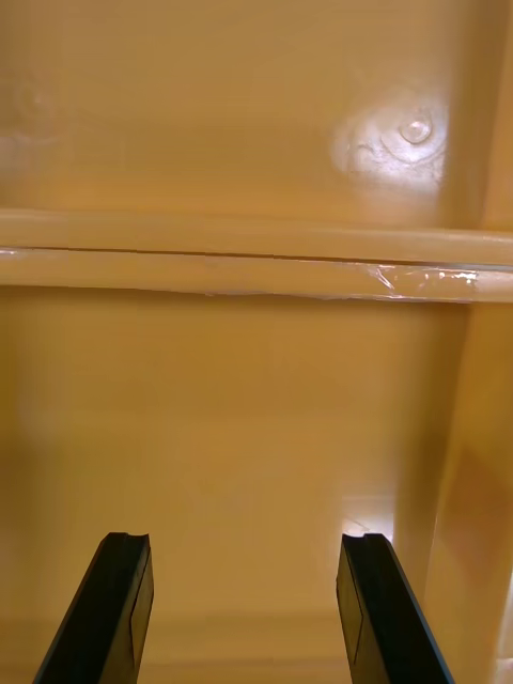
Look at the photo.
How far is it from the spot at pixel (355, 449) over to the bin at (257, 246)? In cm, please. A rough figure will do.
16 centimetres
Which is nearest the camera out of the spot at pixel (281, 324) and the bin at (257, 246)?
the bin at (257, 246)
What's the distance to the spot at pixel (355, 449) from the camera position? In cm, please. A rough figure will do.
28 centimetres
From where this photo was taken, how far away is the spot at pixel (364, 364)? In cm, please. A rough figure will do.
27 centimetres
